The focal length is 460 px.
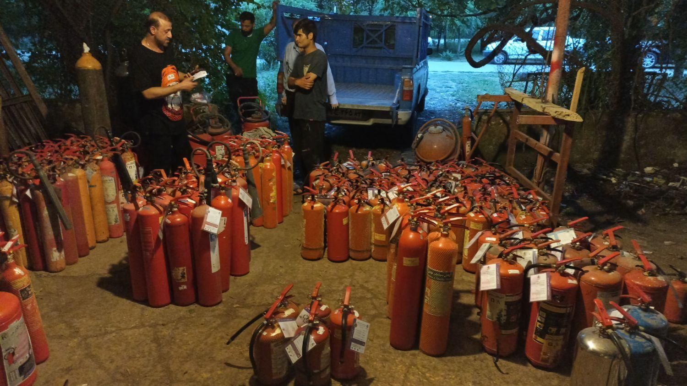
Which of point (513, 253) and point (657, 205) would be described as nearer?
point (513, 253)

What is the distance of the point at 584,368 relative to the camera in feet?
8.06

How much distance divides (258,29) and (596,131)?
5698 millimetres

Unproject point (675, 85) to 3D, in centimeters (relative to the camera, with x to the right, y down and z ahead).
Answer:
(529, -171, 734)

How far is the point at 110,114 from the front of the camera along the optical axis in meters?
6.84

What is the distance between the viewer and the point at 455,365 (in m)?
3.03

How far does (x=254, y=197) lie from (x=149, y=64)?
1.77m

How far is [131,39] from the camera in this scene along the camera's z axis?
7402 millimetres

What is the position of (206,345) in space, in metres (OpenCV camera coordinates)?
(-0.95, 1.06, 3.20)

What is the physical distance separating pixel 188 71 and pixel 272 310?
6.63 m

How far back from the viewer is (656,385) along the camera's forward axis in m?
2.56

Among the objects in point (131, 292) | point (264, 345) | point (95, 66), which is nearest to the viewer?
point (264, 345)

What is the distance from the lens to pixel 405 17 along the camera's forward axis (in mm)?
8539

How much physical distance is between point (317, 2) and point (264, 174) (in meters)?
16.6

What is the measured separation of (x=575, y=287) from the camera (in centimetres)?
277

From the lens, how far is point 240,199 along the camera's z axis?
389 centimetres

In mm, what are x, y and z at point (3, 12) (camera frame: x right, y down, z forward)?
(-5108, -2714, 6918)

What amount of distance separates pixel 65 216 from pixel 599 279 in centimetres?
396

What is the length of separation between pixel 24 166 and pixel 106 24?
3.55 metres

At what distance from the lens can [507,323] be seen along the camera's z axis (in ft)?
9.86

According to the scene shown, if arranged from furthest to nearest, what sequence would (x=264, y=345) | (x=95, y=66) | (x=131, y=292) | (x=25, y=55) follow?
(x=25, y=55), (x=95, y=66), (x=131, y=292), (x=264, y=345)

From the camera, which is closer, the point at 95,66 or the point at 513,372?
the point at 513,372

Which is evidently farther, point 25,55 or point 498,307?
point 25,55
